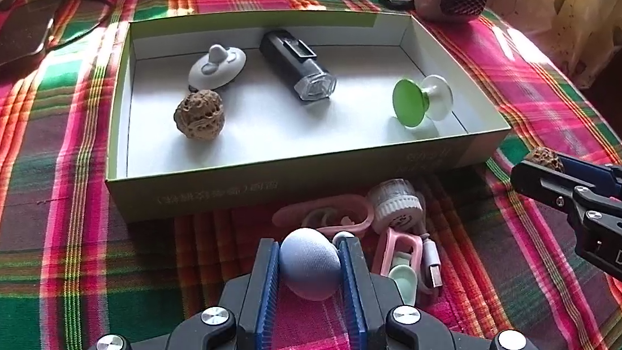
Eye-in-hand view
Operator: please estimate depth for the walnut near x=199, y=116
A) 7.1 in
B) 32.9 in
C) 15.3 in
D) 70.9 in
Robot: A) 7.1 in
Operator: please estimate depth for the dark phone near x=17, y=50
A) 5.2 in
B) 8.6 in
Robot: B) 8.6 in
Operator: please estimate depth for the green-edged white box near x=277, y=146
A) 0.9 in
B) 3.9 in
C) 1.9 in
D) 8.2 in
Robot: D) 8.2 in
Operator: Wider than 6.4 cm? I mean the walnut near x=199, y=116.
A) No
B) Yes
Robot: A) No
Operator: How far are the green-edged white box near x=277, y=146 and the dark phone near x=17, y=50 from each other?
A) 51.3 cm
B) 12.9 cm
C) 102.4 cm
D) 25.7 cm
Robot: D) 25.7 cm
